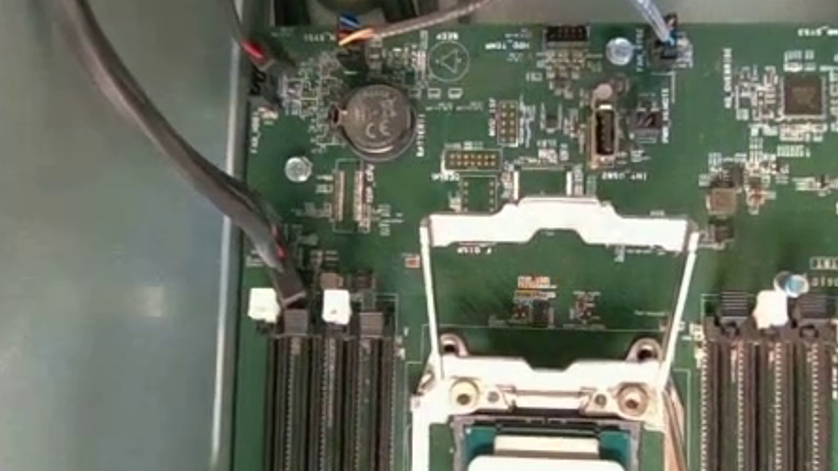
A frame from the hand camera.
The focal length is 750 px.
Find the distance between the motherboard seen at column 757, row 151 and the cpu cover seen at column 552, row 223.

~8.4 cm

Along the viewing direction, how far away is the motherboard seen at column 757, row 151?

Depth: 21.3 cm.

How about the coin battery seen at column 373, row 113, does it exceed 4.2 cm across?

No.

